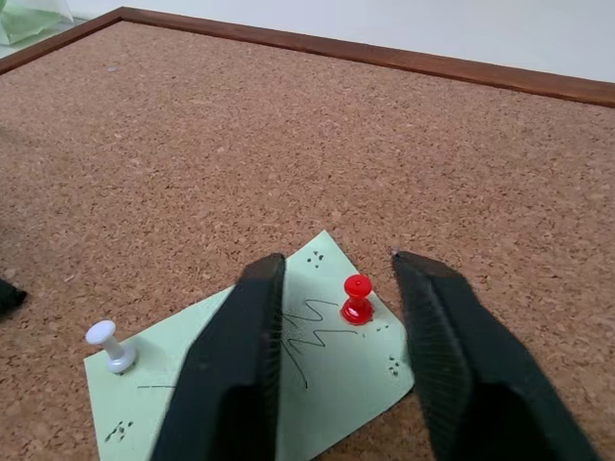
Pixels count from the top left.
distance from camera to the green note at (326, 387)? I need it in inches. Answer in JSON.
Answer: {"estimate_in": 3.6}
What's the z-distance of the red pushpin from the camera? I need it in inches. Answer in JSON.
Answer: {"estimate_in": 3.7}
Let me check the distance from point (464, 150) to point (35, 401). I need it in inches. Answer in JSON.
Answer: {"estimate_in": 6.2}
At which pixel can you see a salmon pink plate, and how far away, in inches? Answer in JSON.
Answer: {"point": null, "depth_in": null}
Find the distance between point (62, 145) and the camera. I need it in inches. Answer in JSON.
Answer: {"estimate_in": 6.8}
